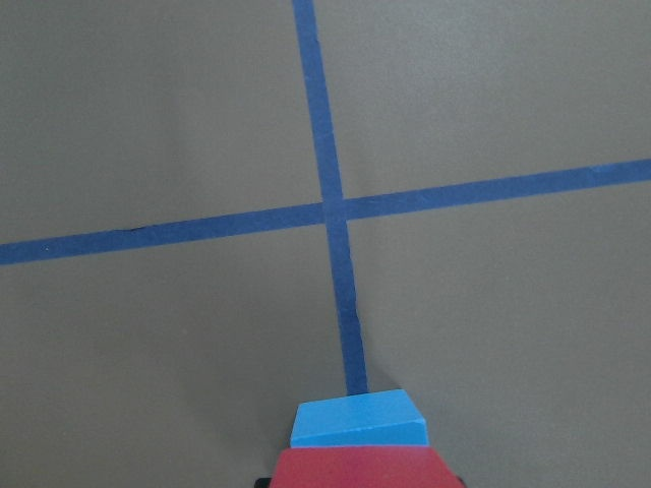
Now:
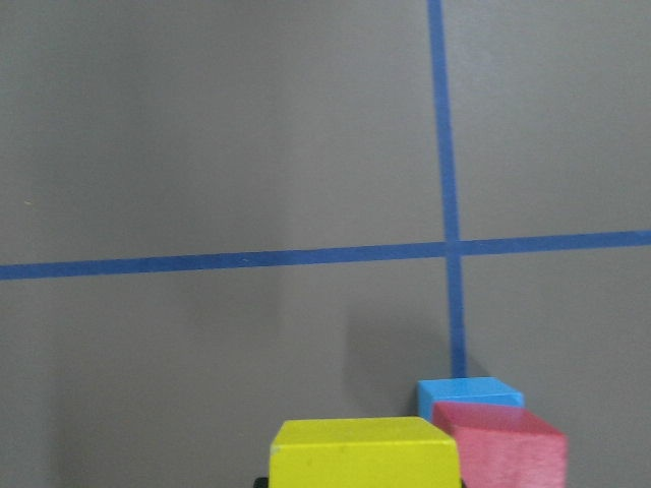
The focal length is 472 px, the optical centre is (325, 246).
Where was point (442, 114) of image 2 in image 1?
[310, 24]
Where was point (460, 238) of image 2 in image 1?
[342, 196]
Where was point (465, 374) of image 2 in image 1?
[366, 387]
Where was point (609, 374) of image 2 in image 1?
[566, 372]
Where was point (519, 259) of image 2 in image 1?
[428, 219]
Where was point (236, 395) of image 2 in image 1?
[45, 440]
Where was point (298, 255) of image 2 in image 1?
[120, 237]
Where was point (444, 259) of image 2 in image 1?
[323, 227]
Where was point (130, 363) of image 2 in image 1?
out of view
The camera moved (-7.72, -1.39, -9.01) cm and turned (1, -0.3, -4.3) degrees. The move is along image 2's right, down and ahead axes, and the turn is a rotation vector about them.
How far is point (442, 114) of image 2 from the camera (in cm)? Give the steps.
Same point in image 1: (310, 24)
Lens distortion: small
Corrected for the turn = (310, 24) rotated by (-1, 0.3, 4.3) degrees = (329, 34)
Parallax in x = 329 - 442 = -113 px
Pixels from centre = 329 - 325 = 4 px
Depth = (focal length * move right - pixels from centre * move ahead) / parallax = (472 * (-7.72) - 4 * (-9.01)) / (-113) = (-3643.84 - (-36.04)) / (-113) = -3607.8 / (-113) = 31.9 cm
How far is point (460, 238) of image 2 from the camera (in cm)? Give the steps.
Same point in image 1: (342, 196)
Lens distortion: small
Corrected for the turn = (342, 196) rotated by (-1, 0.3, 4.3) degrees = (348, 206)
Parallax in x = 348 - 460 = -112 px
Pixels from centre = 348 - 325 = 23 px
Depth = (focal length * move right - pixels from centre * move ahead) / parallax = (472 * (-7.72) - 23 * (-9.01)) / (-112) = (-3643.84 - (-207.23)) / (-112) = -3436.61 / (-112) = 30.7 cm
